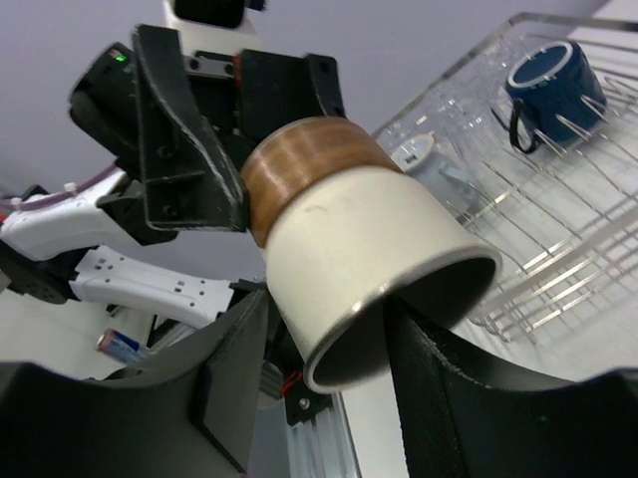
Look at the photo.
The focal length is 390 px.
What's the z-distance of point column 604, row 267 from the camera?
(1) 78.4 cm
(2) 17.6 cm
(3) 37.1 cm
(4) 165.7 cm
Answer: 3
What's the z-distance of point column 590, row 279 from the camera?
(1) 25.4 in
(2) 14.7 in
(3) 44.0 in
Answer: 2
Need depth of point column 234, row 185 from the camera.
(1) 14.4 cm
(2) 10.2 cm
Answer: 1
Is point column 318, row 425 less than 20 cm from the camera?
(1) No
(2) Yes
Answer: 1
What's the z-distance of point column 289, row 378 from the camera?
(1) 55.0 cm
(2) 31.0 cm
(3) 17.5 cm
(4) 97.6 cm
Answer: 1
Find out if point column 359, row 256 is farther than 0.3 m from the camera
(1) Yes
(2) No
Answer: 2
